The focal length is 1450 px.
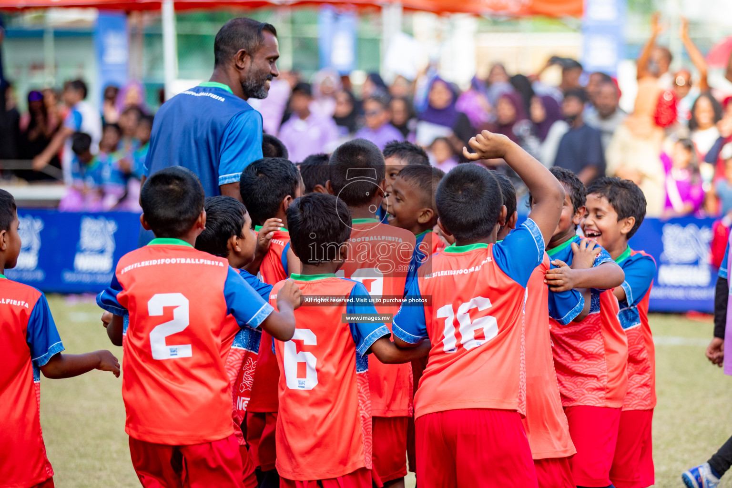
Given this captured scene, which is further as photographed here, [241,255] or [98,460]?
[98,460]

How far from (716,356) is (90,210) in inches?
523

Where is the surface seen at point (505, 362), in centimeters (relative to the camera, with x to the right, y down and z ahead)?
(53, 45, 550)

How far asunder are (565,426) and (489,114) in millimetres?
17228

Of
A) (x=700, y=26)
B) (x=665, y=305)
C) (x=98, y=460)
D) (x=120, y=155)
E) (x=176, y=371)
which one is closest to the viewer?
(x=176, y=371)

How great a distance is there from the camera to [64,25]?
43.8 m

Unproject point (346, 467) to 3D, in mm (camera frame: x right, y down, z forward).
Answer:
(-76, 879, 5719)

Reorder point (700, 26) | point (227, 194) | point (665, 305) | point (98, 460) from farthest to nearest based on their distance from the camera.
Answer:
point (700, 26), point (665, 305), point (98, 460), point (227, 194)

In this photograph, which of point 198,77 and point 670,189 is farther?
point 198,77

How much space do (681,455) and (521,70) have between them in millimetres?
24222

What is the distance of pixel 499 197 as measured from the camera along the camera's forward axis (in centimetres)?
574

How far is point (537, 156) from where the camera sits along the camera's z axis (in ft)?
66.8

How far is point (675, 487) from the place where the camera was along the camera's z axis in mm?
8633

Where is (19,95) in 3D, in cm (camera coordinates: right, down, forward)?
(-1016, -437, 4262)

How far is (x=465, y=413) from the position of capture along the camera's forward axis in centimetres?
541

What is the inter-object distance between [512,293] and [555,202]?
397 millimetres

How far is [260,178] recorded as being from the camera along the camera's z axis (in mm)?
6977

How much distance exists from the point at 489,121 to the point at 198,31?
20.1 metres

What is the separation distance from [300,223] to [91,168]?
17.4 m

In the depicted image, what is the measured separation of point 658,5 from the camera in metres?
42.0

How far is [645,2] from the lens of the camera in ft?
140

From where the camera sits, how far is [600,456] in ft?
21.2

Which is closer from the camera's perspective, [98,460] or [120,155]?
[98,460]
